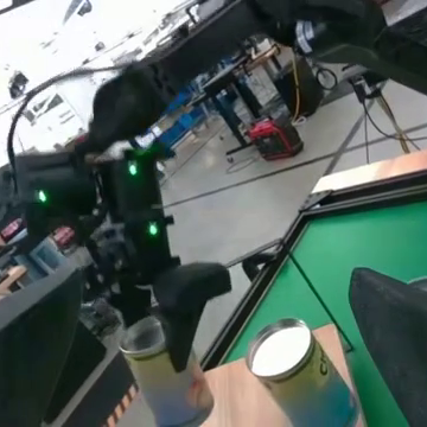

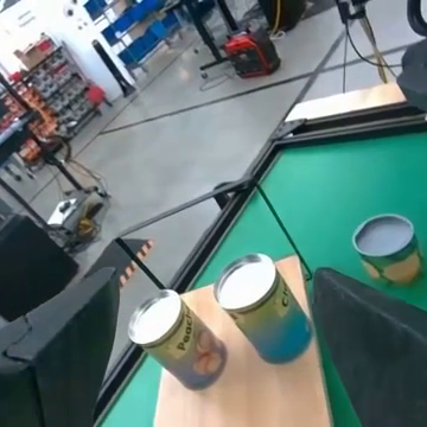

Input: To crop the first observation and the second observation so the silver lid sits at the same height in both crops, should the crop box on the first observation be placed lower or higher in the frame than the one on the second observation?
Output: Lower.
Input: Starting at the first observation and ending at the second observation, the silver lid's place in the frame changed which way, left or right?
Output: Right.
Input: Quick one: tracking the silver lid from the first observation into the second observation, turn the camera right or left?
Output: Right.
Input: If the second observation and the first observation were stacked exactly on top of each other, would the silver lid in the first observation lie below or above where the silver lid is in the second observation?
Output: Below.
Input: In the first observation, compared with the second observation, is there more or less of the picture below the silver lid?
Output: Less.
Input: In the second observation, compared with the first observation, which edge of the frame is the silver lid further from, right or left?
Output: Left.
